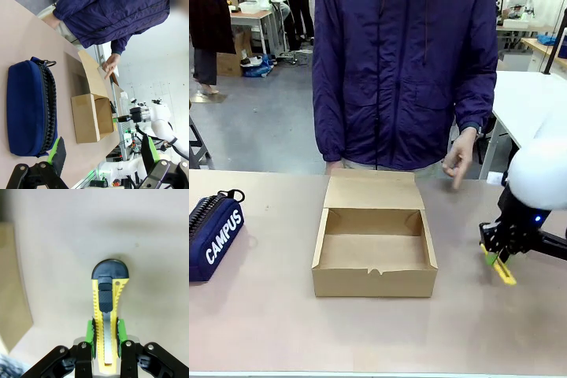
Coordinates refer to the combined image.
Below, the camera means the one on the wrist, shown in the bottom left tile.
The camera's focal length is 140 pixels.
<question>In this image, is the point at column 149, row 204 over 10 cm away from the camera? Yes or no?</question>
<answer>yes</answer>
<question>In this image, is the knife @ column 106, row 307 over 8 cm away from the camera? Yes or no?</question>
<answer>yes</answer>
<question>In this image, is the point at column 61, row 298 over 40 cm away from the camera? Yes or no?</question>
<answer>no</answer>
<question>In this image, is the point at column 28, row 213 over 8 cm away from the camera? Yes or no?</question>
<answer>yes</answer>
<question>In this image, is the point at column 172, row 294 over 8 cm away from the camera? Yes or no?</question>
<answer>yes</answer>
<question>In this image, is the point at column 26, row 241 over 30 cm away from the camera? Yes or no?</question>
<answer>no</answer>
